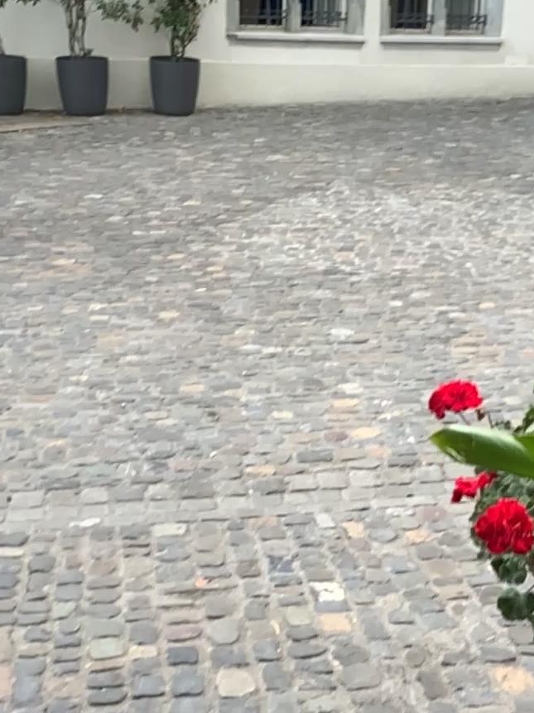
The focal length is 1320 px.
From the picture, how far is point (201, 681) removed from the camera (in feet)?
9.99

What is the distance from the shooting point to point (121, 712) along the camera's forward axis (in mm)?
2913

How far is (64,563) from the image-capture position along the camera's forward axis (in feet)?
12.1

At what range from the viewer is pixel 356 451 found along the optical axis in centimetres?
446

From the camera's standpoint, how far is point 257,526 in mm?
3921

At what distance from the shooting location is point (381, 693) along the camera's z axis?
2.96 meters
